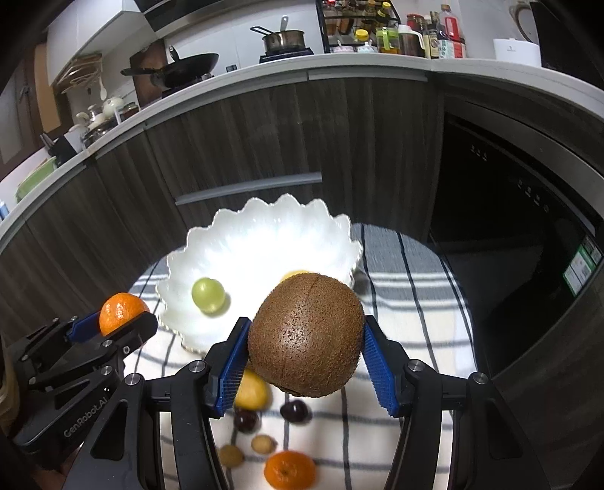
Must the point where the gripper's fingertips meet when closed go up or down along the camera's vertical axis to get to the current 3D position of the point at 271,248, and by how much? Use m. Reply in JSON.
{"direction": "up", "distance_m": 0.055}

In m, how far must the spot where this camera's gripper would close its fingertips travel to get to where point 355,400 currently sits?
0.144

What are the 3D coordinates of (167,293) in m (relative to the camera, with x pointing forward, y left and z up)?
(0.282, 0.193, -0.048)

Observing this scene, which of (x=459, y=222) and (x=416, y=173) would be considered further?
(x=416, y=173)

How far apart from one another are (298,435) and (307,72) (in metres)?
0.765

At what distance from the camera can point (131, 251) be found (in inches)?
37.34

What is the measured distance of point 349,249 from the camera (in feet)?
0.952

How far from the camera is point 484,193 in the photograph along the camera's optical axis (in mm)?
415

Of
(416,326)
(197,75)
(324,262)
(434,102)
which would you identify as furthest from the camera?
(197,75)

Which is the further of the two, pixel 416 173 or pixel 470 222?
pixel 416 173

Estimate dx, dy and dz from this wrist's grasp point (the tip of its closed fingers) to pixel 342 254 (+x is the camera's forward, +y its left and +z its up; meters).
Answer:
(0.178, -0.047, 0.043)

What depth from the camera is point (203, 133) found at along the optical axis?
626 mm

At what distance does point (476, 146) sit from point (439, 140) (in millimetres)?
206

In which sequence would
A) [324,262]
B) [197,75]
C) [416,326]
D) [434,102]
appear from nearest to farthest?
1. [416,326]
2. [324,262]
3. [434,102]
4. [197,75]

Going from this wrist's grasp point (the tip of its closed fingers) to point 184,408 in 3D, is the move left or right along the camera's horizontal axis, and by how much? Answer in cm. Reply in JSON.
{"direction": "left", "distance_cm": 3.5}

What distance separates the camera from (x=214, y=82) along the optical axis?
49.0 centimetres

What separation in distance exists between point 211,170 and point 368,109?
55.2 cm

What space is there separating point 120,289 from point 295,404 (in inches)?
43.51

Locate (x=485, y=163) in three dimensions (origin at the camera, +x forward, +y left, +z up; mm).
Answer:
(377, -408, 219)

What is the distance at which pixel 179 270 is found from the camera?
0.323 m

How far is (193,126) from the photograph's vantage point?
1.976 feet

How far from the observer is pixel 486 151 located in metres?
0.362

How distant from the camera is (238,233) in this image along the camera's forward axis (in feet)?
1.290

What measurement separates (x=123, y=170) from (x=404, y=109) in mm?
1053

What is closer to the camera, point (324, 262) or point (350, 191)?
point (324, 262)

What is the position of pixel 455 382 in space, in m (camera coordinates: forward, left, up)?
(0.062, -0.053, -0.044)

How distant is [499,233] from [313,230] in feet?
1.361
